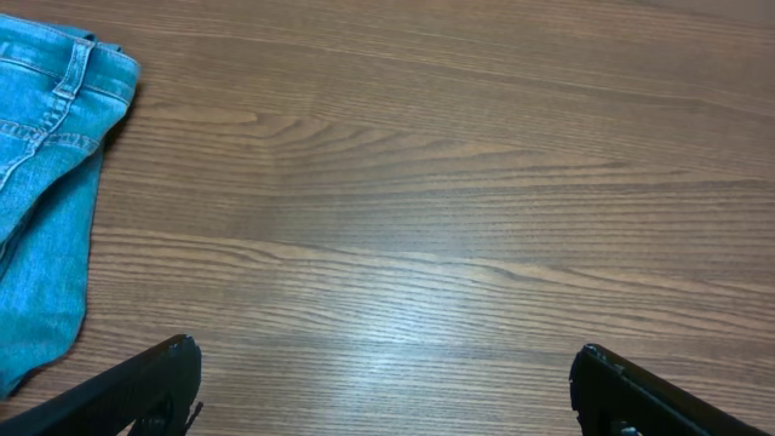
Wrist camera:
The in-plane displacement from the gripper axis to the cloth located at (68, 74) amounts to 24 cm left and 4 cm up.
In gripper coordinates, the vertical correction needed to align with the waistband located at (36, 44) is 6 cm up.
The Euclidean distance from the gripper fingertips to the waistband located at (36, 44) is 37 cm.
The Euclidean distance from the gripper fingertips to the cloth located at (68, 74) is 34 cm.
